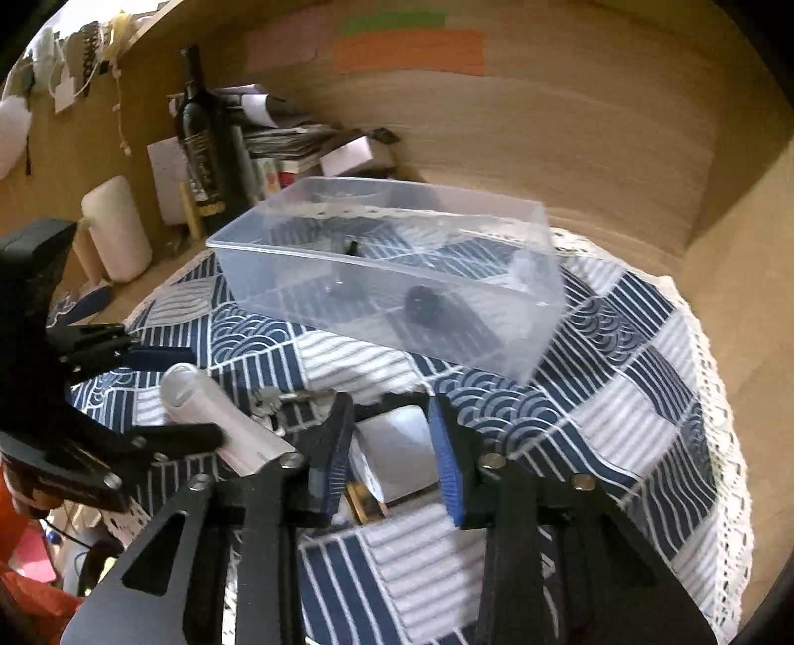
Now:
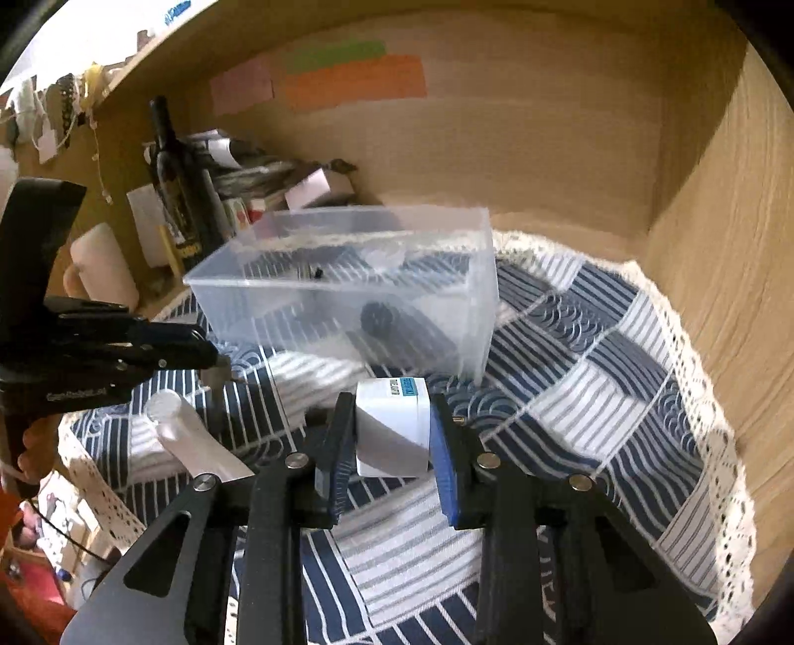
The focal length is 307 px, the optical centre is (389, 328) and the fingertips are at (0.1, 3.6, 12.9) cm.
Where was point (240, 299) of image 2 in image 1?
[267, 267]
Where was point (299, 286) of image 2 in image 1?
[333, 258]
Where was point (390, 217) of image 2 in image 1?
[433, 195]
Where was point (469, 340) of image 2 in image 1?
[518, 339]
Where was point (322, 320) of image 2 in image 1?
[359, 299]
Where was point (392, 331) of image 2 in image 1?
[436, 320]
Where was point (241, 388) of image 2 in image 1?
[265, 366]
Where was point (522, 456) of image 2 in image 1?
[562, 467]
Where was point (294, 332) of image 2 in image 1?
[327, 310]
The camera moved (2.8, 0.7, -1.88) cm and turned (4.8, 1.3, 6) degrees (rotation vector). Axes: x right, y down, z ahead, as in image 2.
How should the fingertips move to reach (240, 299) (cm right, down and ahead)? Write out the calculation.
Match in image 1: (267, 267)
Lens distortion: too large to triangulate
Estimated depth ≈ 22.2 cm
Right of the camera ≈ -11.8 cm
Down from the camera ≈ -2.3 cm
From the fingertips = (right, down, depth) − fingertips = (-11.8, -2.3, 22.2) − (0.1, 3.6, 12.9) = (-11.9, -5.9, 9.3) cm
Between the fingers? no
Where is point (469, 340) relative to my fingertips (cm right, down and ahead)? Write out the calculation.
Match in image 1: (518, 339)
Lens distortion: too large to triangulate
Estimated depth ≈ 19.1 cm
Right of the camera = (x − centre x) × depth / focal length = (469 − 389) × 19.1 / 307 = 5.0 cm
Down from the camera = (y − centre y) × depth / focal length = (340 − 328) × 19.1 / 307 = 0.7 cm
From the fingertips = (right, down, depth) − fingertips = (5.0, 0.7, 19.1) − (0.1, 3.6, 12.9) = (4.9, -2.9, 6.2) cm
Between the fingers? no
